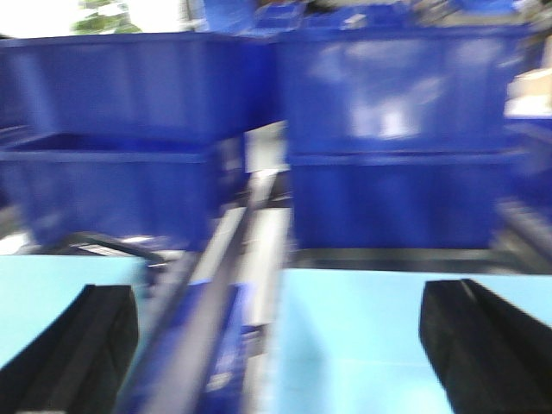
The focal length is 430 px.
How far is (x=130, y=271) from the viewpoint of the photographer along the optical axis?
0.45m

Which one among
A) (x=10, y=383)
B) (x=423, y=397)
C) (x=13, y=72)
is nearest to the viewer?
(x=10, y=383)

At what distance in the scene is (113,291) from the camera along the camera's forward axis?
110 millimetres

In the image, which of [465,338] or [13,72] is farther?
[13,72]

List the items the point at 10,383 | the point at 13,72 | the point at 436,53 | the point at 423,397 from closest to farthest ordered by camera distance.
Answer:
the point at 10,383
the point at 423,397
the point at 436,53
the point at 13,72

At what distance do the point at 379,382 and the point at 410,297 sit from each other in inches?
3.27

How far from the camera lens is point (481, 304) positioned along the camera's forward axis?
0.333ft

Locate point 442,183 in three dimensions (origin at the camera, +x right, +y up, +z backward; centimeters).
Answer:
(24.9, 1.4, -63.9)

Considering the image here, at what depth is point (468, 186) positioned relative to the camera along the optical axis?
2.087 ft

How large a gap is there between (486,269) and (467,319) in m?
0.57

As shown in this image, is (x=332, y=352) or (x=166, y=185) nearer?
(x=332, y=352)

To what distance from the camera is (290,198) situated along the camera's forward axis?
26.34 inches

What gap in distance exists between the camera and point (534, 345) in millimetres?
83

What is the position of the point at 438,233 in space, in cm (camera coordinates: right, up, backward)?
(25.4, -6.3, -66.7)

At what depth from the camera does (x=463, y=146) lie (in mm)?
618

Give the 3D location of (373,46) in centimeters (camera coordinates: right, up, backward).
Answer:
(12.9, 19.4, -56.6)

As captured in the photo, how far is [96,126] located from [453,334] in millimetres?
696

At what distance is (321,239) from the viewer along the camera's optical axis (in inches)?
27.50

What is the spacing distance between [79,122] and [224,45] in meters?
0.27

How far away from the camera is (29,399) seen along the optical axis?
0.07m

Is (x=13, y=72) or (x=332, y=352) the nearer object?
(x=332, y=352)

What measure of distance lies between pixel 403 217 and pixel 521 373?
1.962 ft

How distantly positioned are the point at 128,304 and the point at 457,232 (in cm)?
63.8
